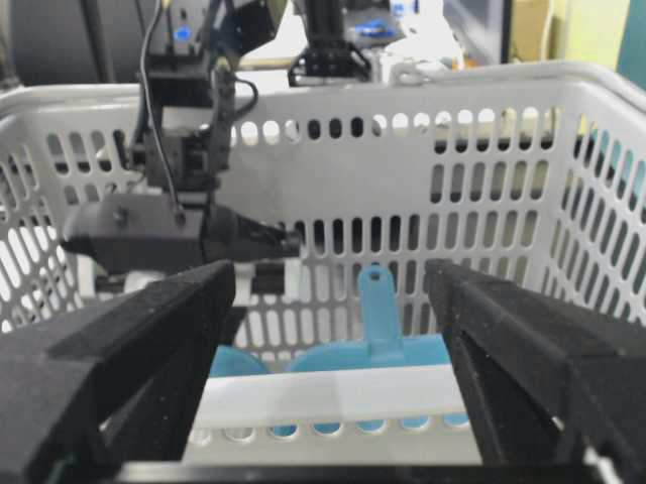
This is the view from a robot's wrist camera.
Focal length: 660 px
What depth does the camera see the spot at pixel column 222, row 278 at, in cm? ~14.5 cm
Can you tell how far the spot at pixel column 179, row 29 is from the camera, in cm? ~36.5 cm
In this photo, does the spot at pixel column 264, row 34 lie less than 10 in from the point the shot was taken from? No
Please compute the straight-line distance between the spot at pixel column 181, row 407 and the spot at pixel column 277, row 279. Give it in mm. ~265 mm
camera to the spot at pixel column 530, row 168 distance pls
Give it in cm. ~45.5 cm
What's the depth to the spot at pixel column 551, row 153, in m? ~0.450 m
